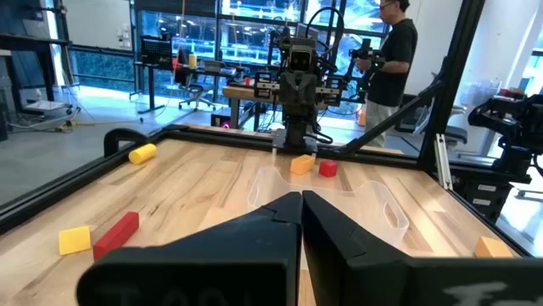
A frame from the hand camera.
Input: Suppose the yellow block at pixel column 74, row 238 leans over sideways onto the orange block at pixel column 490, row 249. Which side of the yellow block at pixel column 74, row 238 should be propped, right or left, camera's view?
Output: right
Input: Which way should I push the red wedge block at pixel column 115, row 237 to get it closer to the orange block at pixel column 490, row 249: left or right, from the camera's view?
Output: right
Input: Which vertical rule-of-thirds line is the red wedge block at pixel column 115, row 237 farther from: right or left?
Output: right
